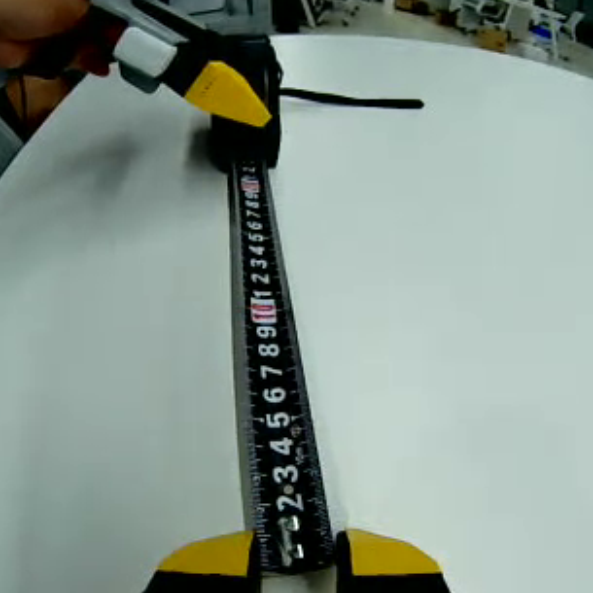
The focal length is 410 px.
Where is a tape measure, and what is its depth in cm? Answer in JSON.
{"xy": [292, 533], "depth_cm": 11.2}
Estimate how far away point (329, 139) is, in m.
0.288
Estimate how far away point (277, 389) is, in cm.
14.7
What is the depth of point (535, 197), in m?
0.254
